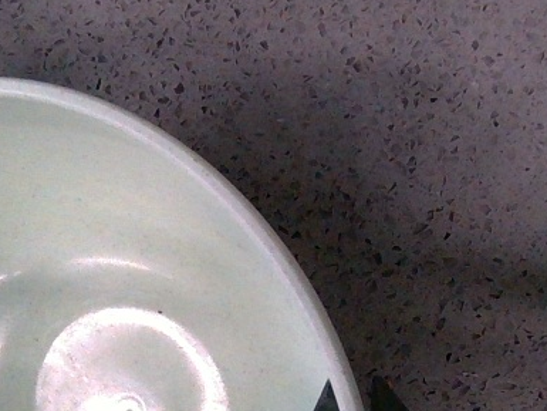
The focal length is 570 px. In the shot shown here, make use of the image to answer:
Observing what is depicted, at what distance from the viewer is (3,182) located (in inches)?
4.57

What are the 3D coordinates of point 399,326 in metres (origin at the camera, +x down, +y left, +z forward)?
(0.030, -0.031, 0.136)

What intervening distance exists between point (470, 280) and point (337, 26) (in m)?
0.075

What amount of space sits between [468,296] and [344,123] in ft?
0.177

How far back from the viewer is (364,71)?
15.1cm

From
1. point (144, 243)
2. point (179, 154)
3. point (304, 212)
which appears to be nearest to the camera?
point (179, 154)

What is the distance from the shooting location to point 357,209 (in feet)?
0.473

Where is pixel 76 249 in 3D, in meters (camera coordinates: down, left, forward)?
(0.010, 0.045, 0.131)

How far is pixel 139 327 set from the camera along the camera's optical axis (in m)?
0.135

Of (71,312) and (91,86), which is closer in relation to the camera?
(71,312)

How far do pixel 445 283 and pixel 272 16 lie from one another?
0.279ft

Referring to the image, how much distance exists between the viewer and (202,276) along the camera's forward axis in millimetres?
124

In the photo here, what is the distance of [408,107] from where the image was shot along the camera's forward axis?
14.7cm

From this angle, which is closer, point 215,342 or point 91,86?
point 215,342

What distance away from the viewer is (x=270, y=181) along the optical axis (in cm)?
15.0

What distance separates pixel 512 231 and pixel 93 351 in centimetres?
10.7

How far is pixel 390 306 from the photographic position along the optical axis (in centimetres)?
13.8

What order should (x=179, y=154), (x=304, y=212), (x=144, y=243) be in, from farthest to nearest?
(x=304, y=212) → (x=144, y=243) → (x=179, y=154)

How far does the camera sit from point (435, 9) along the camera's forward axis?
15.1 cm

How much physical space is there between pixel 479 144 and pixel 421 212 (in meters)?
0.022

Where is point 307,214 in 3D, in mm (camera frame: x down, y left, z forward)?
(2, -9, 146)

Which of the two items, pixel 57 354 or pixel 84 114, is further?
pixel 57 354

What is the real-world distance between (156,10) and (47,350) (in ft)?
0.318
